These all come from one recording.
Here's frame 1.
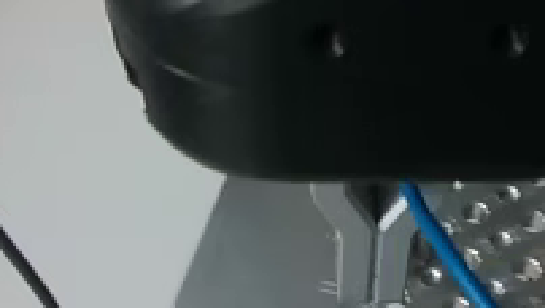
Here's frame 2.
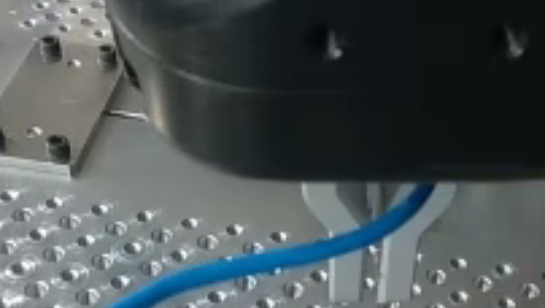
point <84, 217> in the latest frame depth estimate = 36.0 cm
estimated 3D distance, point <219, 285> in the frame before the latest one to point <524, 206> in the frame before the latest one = 10.9 cm
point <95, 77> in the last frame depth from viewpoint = 43.6 cm
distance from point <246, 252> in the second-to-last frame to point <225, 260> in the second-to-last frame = 0.8 cm
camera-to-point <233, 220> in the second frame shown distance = 36.5 cm
